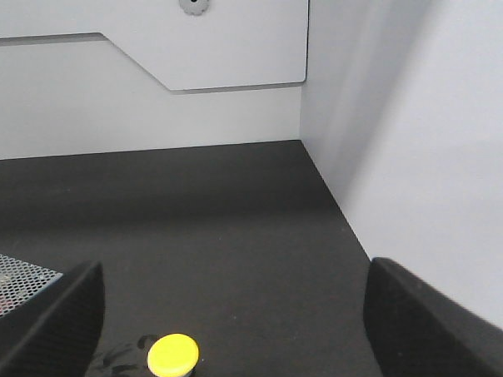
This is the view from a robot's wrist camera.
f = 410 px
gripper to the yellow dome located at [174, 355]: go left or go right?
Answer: Left.
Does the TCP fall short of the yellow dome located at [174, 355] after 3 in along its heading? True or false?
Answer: True.
